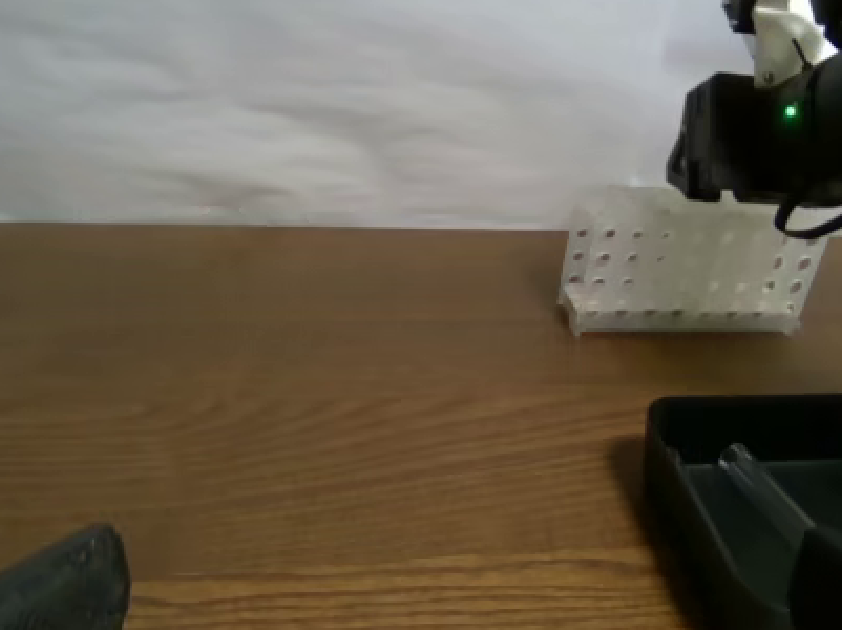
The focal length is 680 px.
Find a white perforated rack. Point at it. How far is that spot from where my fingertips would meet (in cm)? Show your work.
Where the fingertips would meet: at (456, 568), depth ≈ 9.7 cm
White perforated rack: at (681, 265), depth ≈ 48.0 cm
Forward = object depth - fingertip depth = 48.0 - 9.7 = 38.3 cm
Right of the fingertips ≈ 15.9 cm
Down from the fingertips ≈ -7.3 cm
Distance = √(forward² + right² + down²) = √(38.3² + 15.9² + (-7.3)²) = 42.1 cm
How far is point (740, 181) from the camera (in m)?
0.38
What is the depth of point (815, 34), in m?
0.36
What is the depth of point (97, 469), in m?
0.34
